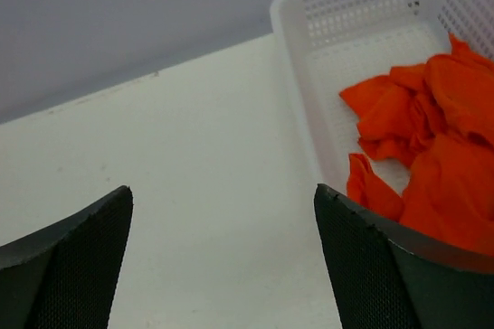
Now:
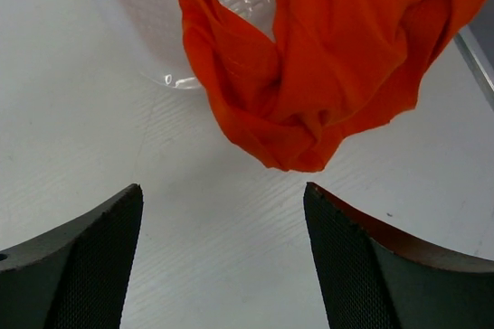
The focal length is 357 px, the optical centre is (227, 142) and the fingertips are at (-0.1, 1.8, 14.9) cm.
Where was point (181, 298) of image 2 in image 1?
out of view
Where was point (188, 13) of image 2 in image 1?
[354, 170]
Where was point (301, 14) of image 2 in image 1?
[420, 184]
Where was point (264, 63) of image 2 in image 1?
[392, 204]
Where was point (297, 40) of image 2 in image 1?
[414, 197]
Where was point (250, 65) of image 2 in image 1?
[382, 202]
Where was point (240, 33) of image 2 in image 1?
[380, 185]
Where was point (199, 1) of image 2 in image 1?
[361, 165]
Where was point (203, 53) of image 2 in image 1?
[356, 191]
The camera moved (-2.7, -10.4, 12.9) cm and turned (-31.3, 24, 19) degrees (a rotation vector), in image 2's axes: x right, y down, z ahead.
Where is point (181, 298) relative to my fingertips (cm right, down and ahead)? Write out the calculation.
In image 1: out of view, so can't triangulate
Depth by eye ≈ 30.1 cm
Right of the camera = (x − centre x) × depth / focal length = (181 − 227) × 30.1 / 357 = -3.9 cm
Down from the camera = (y − centre y) × depth / focal length = (298 − 142) × 30.1 / 357 = 13.2 cm
Offset = (right, down, depth) − fingertips = (-3.9, 13.2, 30.1) − (-0.1, 1.8, 14.9) = (-3.8, 11.4, 15.2) cm
Is that point where the fingertips would close? no
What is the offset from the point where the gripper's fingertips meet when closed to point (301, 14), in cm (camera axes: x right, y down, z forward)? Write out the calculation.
In image 1: (420, 184)
Lens distortion: small
Corrected for the turn = (420, 184) rotated by (31.3, -24, -19) degrees = (236, -56)
Disparity in y = -56 − 14 = -70 px
Pixels from centre = -56 − 142 = -198 px
Depth = (focal length × move down − pixels from centre × move ahead) / disparity = (357 × (-10.4) − (-198) × 12.9) / (-70) = (-3712.8 − (-2554.2)) / (-70) = -1158.6 / (-70) = 16.6 cm
Right of the camera = (x − centre x) × depth / focal length = (301 − 227) × 16.6 / 357 = 3.4 cm
Down from the camera = (y − centre y) × depth / focal length = (14 − 142) × 16.6 / 357 = -6.0 cm
Offset = (right, down, depth) − fingertips = (3.4, -6.0, 16.6) − (-0.1, 1.8, 14.9) = (3.5, -7.8, 1.7) cm
Is that point where the fingertips would close? no
